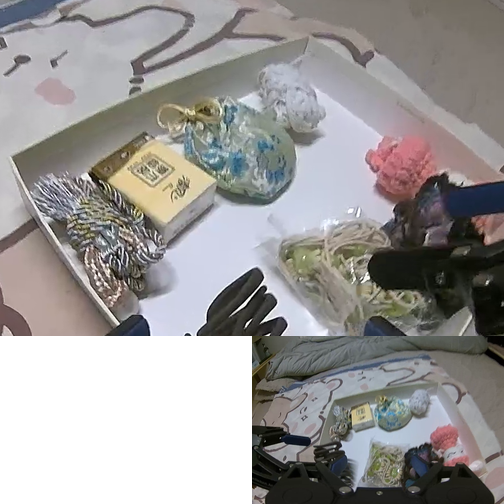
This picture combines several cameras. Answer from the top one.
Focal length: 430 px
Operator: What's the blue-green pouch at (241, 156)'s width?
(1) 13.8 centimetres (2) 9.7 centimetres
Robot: (2)
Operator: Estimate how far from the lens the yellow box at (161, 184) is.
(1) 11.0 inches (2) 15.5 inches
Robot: (1)
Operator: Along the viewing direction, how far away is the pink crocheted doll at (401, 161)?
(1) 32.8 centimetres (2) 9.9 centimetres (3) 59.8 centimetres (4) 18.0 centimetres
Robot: (1)
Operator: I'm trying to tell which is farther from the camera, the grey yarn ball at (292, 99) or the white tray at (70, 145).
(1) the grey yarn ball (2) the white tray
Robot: (1)
